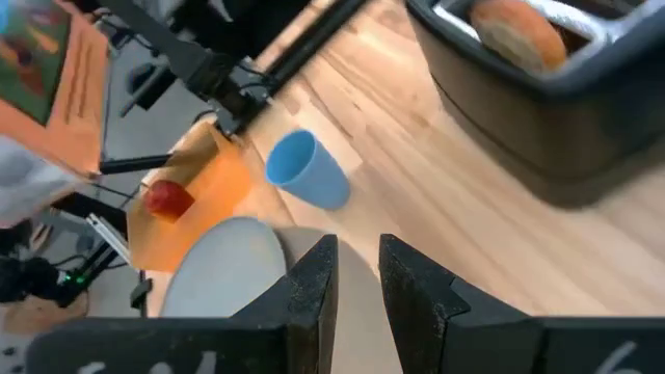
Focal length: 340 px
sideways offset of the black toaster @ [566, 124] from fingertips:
14.7 centimeters right
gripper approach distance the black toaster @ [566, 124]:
12.6 centimeters
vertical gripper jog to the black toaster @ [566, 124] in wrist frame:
1.9 centimeters up
